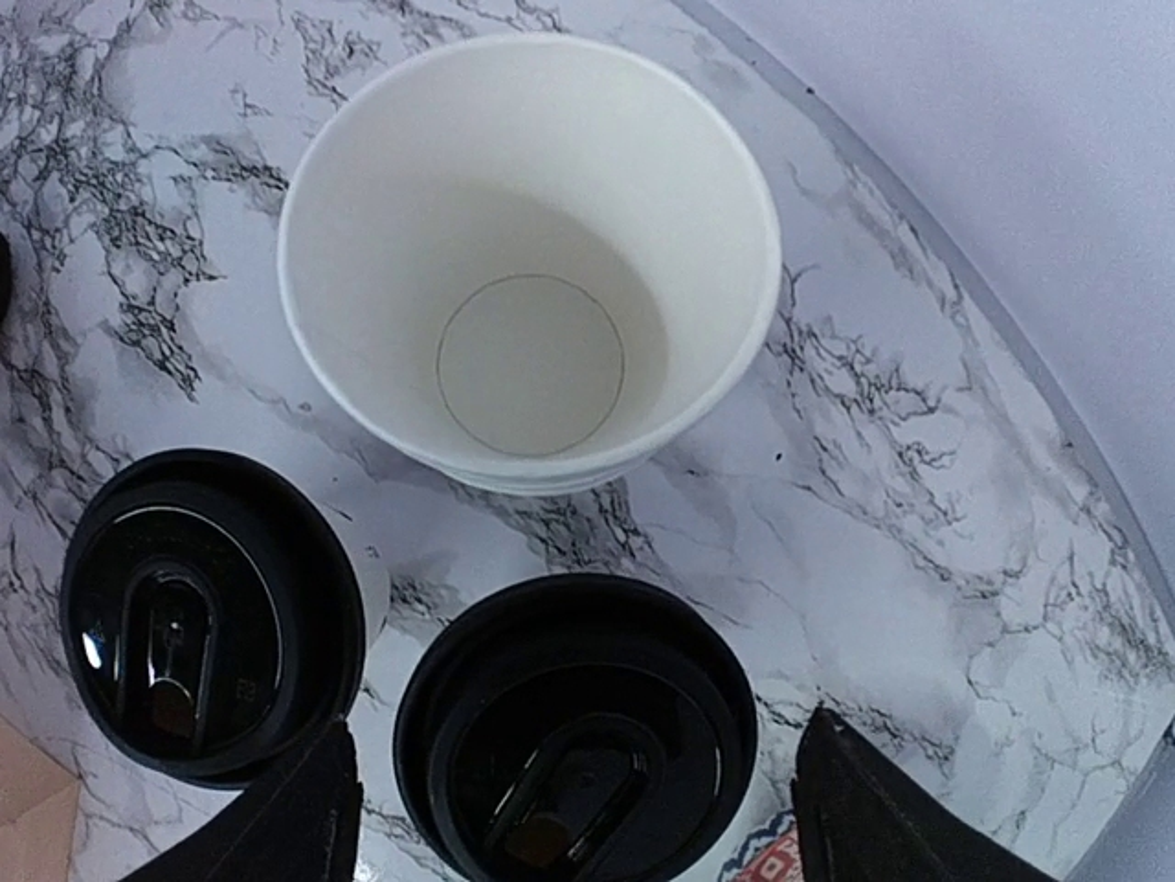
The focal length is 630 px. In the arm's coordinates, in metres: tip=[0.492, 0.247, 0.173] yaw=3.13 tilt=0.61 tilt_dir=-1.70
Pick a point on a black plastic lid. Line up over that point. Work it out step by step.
Black plastic lid: pixel (577, 721)
Where the gripper would land: (564, 703)
Error right in the image ~ 0.003 m
Error up in the image ~ -0.004 m
Image right, in the arm's axes = (cos(yaw), sin(yaw)) = (cos(3.13), sin(3.13)) = (-1.000, 0.012)
Image up, in the arm's axes = (-sin(yaw), cos(yaw)) = (-0.012, -1.000)
Move = error right * image right + error up * image up = 0.003 * (-1.000, 0.012) + (-0.004) * (-0.012, -1.000) = (-0.003, 0.004) m
Goal = tip + move = (0.492, 0.247) + (-0.003, 0.004) = (0.489, 0.251) m
Distance to move = sqrt((-0.003)**2 + 0.004**2) = 0.005 m
Lined up already (within 0.02 m)? 0.005 < 0.02, so yes
